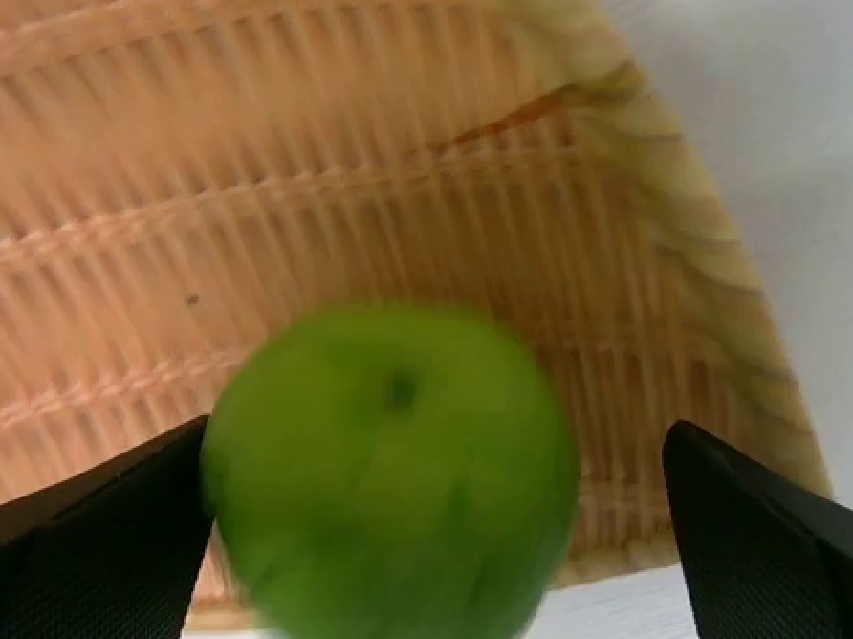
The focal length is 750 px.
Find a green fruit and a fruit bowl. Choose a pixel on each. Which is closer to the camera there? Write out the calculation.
Green fruit: at (391, 448), depth ≈ 11.7 cm
Fruit bowl: at (178, 117), depth ≈ 14.1 cm
Comparison: 11.7 < 14.1
Answer: green fruit
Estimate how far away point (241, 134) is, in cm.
14.2
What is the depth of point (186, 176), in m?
0.15
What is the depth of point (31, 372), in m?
0.17
